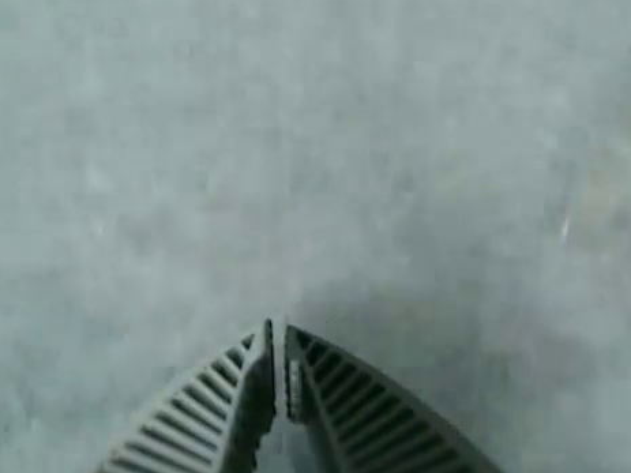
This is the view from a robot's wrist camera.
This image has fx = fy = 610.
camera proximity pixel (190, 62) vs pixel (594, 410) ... pixel (594, 410)
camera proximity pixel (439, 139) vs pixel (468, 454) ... pixel (468, 454)
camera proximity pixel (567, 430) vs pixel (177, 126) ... pixel (567, 430)
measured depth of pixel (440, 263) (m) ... 0.189
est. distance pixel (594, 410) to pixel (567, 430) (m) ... 0.010
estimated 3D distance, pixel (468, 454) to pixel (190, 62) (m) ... 0.178
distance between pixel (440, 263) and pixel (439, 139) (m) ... 0.048
